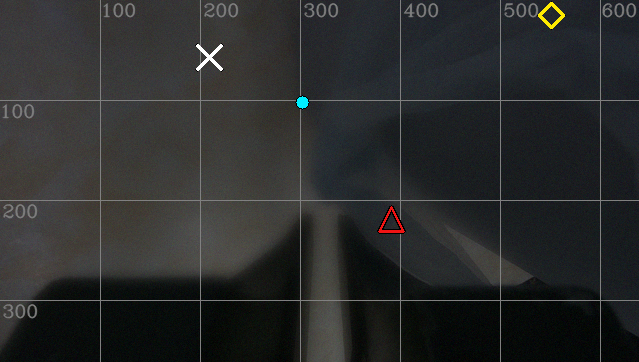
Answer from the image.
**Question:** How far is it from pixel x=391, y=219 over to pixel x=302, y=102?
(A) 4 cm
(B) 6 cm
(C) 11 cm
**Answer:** C

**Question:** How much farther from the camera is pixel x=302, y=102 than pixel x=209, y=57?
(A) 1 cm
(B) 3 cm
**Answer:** B

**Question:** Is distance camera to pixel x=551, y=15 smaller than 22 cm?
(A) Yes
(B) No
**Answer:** A

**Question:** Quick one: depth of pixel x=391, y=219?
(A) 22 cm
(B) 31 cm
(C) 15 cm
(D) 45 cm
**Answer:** C

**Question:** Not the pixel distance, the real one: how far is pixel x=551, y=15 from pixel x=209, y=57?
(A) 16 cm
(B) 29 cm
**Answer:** A

